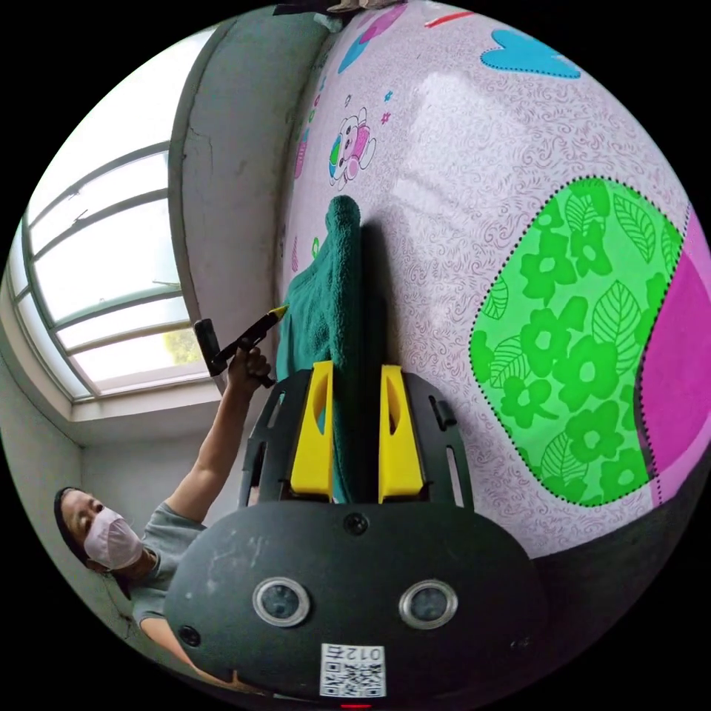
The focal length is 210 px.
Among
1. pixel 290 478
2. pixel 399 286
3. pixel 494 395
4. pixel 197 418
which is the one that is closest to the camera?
pixel 290 478

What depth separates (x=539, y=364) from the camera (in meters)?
0.072

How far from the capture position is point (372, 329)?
0.165 meters

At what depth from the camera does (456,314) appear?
0.112 metres

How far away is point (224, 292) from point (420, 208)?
1.021m

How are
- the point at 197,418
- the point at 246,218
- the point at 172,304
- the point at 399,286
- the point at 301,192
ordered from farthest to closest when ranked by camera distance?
1. the point at 197,418
2. the point at 172,304
3. the point at 246,218
4. the point at 301,192
5. the point at 399,286

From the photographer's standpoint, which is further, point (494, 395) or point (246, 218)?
point (246, 218)

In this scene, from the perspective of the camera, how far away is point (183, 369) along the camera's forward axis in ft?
4.558

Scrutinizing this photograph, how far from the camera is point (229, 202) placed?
563 millimetres

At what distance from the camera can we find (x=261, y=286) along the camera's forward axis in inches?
36.15

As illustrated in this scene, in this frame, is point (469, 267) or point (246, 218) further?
point (246, 218)

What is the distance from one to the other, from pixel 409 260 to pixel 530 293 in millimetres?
90

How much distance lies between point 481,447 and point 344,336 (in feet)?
0.378

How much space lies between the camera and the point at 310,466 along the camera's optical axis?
0.211 ft

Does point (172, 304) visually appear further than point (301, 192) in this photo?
Yes

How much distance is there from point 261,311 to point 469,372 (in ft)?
3.664

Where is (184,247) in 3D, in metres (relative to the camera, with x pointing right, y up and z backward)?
(-0.703, 0.473, -0.596)

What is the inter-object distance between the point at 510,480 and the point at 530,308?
92 millimetres

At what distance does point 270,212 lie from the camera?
667 millimetres

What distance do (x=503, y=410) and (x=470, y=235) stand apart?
0.315 feet

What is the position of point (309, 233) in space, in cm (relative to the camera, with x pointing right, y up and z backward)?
(-8.8, 24.9, -34.7)

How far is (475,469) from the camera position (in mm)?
108

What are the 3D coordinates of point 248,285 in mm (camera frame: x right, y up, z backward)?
(-515, 374, -881)
